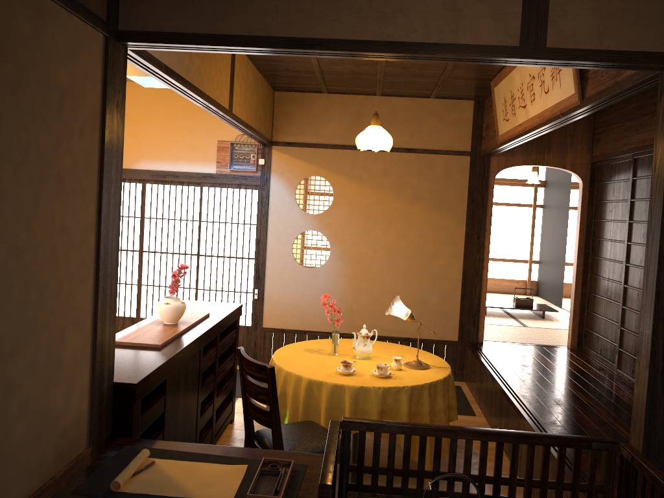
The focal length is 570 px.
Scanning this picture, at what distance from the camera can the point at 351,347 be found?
15.2 feet

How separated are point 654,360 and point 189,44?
2.28m

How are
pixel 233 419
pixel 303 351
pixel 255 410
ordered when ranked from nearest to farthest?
pixel 255 410 → pixel 303 351 → pixel 233 419

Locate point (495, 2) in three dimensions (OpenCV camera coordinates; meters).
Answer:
(0.65, -0.92, 2.30)

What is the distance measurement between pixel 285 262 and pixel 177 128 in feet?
6.24

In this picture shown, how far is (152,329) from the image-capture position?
11.7ft

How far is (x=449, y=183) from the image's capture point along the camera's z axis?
20.3ft

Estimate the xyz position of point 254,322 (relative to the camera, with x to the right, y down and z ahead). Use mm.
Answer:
(-857, 998, 6357)

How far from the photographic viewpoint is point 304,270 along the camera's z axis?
6311mm

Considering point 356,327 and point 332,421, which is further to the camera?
point 356,327

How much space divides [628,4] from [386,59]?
968 mm

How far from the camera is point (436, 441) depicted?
234 centimetres

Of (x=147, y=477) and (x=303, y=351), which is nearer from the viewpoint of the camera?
(x=147, y=477)

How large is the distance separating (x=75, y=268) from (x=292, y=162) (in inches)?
166

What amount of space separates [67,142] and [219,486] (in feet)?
4.45

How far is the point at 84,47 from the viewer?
7.09ft

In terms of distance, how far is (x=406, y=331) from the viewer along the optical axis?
627 cm

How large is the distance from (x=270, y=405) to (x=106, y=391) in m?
0.88

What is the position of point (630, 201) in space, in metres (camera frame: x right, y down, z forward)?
(2.66, -0.28, 5.12)

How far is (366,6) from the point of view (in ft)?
7.66

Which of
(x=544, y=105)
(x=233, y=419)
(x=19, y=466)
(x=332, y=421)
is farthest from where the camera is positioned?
(x=233, y=419)

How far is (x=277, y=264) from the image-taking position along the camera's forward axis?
6325 mm
